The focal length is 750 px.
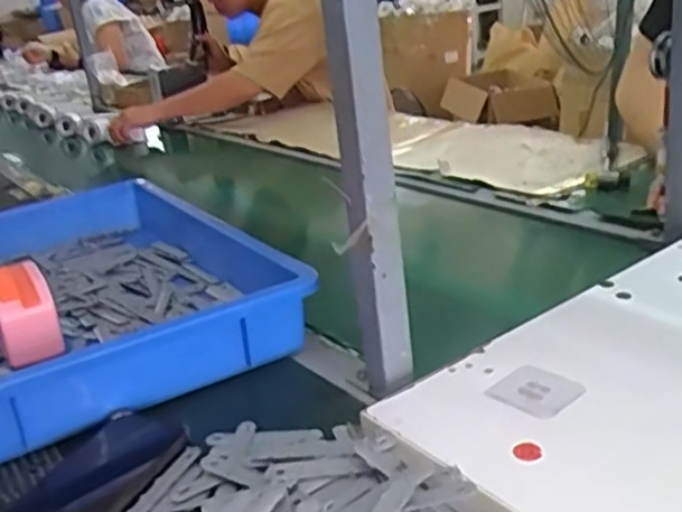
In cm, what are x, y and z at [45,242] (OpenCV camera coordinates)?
(-45.6, -2.1, 113.7)

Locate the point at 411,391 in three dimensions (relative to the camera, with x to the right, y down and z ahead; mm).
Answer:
(55, 106, 590)

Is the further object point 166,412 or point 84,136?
point 84,136

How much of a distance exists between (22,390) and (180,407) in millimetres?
147

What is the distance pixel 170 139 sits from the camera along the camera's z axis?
202.6 centimetres

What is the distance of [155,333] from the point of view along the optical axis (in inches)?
24.83

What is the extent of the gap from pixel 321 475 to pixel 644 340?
285mm

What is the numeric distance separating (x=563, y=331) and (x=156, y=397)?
36.4 cm

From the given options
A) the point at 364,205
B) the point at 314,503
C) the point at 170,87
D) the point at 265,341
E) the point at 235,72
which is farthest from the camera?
the point at 170,87

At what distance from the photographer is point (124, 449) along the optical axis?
0.659m

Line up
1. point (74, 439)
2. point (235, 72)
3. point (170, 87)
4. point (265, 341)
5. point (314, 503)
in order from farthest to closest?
point (170, 87)
point (235, 72)
point (265, 341)
point (74, 439)
point (314, 503)

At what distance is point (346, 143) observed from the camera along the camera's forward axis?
56.4 cm

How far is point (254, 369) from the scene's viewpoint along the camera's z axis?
0.712 m

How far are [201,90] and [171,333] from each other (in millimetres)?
1396

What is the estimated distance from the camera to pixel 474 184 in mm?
1171

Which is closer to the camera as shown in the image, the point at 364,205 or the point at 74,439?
the point at 364,205

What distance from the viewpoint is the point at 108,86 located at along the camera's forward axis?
2.685m

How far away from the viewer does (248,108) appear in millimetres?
2027

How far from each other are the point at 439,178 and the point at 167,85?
123.5cm

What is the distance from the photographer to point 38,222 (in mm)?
1121

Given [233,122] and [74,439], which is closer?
[74,439]

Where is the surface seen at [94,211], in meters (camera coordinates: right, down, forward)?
(-0.376, -0.068, 1.130)

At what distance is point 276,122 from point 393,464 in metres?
1.696
